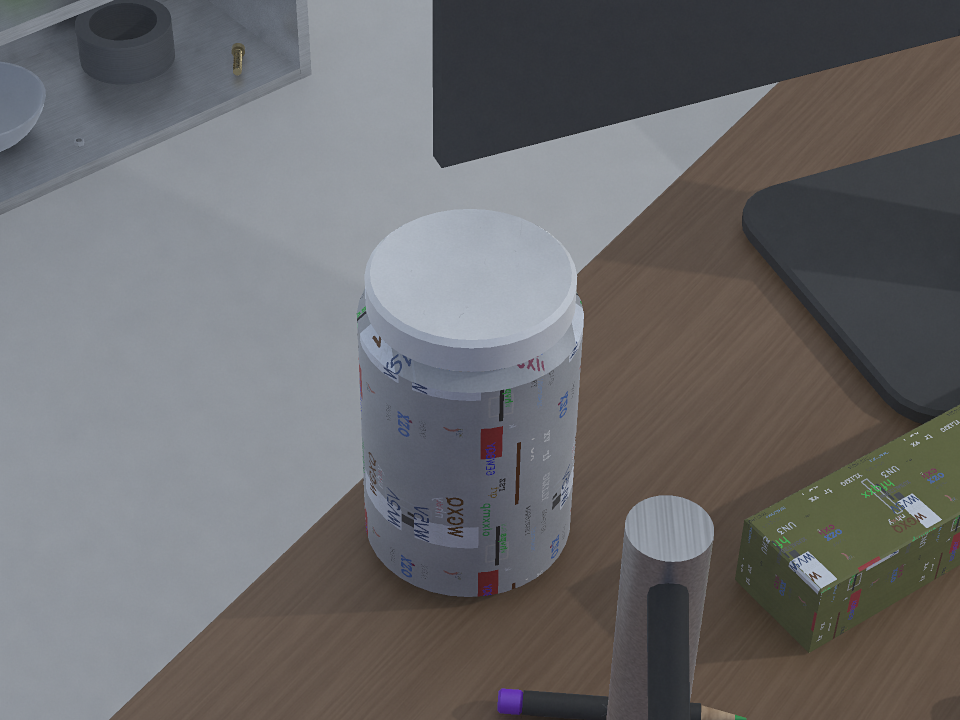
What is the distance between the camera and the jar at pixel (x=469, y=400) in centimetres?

66.9 cm

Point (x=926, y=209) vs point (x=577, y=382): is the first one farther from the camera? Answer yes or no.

yes

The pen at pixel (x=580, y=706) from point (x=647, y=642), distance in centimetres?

23.6 cm

